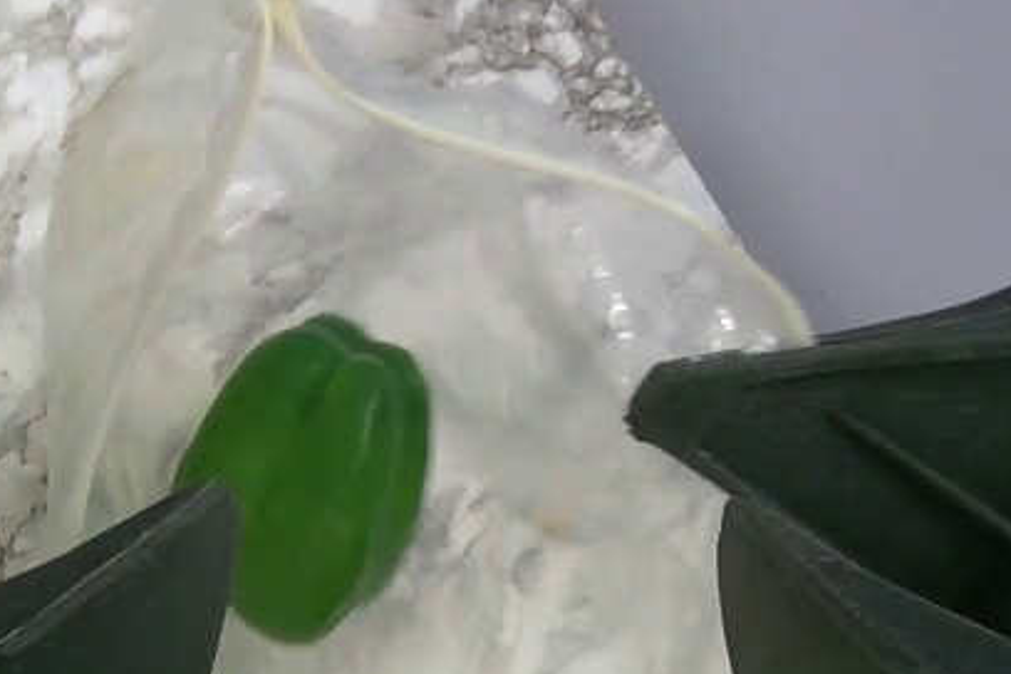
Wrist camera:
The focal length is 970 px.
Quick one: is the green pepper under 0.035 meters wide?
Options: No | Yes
No
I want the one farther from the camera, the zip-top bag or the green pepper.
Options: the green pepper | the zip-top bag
the zip-top bag
